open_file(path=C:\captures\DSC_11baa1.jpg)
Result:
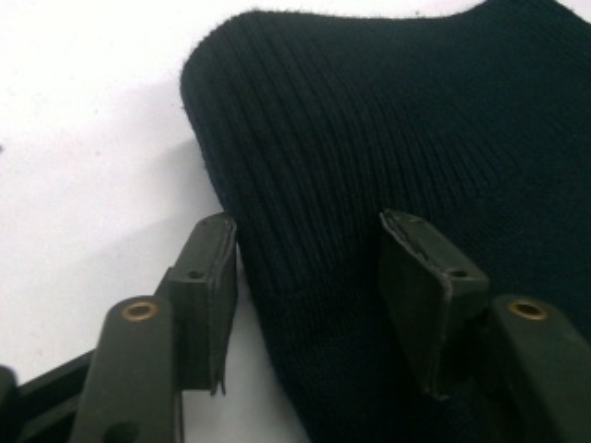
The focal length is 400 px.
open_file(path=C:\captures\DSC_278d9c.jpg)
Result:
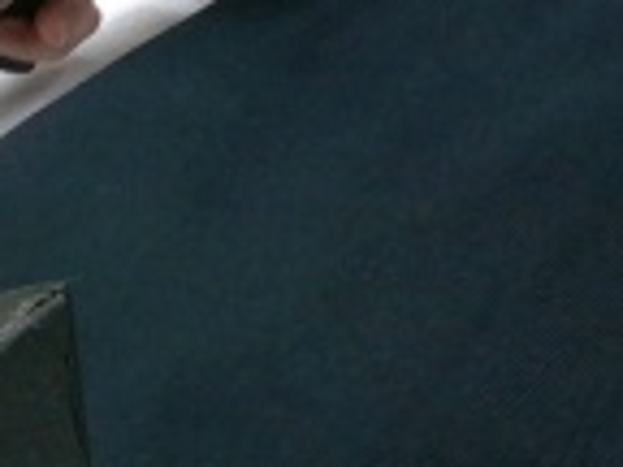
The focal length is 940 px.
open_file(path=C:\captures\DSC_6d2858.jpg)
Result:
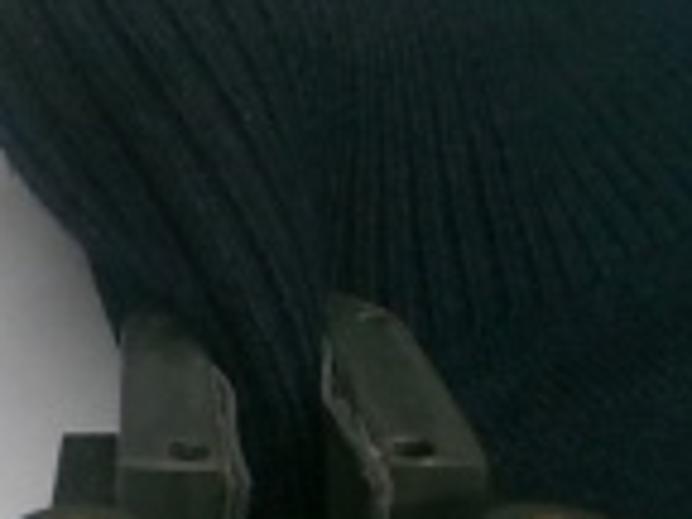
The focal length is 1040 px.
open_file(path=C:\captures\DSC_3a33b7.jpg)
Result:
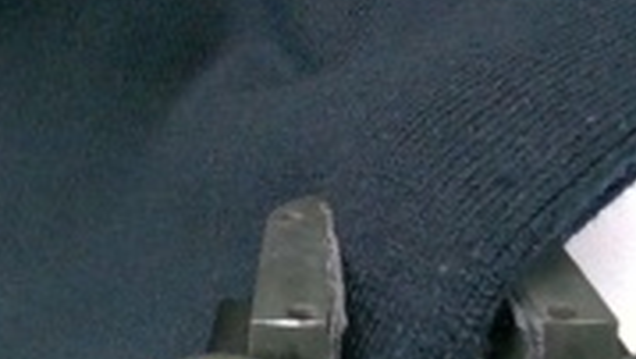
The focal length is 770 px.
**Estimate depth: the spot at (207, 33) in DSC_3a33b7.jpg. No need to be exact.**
20cm or so.

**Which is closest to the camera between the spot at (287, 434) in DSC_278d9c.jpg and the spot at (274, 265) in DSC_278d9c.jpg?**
The spot at (287, 434) in DSC_278d9c.jpg, it seems.

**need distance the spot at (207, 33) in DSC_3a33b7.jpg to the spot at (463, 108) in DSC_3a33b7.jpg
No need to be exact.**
Best guess: 11cm.

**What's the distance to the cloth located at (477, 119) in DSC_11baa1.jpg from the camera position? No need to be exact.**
Maybe 13cm.

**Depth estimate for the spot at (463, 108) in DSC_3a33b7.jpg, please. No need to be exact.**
10cm or so.

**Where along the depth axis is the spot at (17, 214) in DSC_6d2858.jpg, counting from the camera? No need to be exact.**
It's roughly 13cm from the lens.

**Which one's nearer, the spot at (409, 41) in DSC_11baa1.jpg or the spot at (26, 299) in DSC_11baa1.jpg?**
Going with the spot at (26, 299) in DSC_11baa1.jpg.

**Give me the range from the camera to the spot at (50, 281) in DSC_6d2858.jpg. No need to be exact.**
Looks like 12cm.

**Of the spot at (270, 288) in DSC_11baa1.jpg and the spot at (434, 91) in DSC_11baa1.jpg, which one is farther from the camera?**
I think the spot at (434, 91) in DSC_11baa1.jpg.

